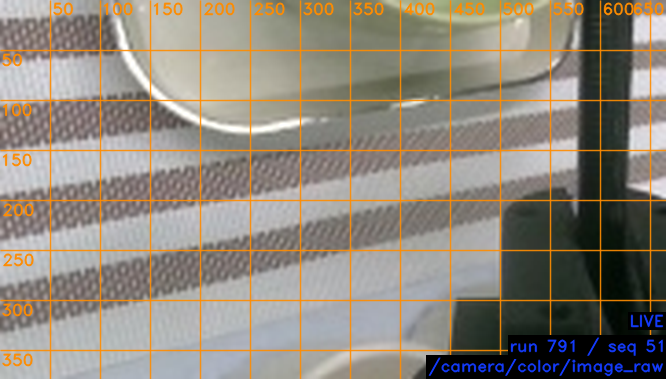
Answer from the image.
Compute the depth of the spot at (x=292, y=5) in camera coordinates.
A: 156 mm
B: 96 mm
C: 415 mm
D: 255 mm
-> D
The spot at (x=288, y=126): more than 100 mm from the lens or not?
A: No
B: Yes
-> B
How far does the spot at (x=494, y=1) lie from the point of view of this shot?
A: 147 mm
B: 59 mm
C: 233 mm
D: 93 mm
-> C
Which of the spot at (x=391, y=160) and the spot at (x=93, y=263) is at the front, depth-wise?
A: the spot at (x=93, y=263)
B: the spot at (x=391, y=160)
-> A
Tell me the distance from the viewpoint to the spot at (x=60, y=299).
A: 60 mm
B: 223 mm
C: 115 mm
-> B
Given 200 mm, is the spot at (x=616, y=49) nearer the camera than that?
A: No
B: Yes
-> B
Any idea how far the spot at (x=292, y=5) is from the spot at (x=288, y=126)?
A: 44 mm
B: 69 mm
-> A
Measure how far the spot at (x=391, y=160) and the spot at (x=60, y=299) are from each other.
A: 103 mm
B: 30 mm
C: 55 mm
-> A
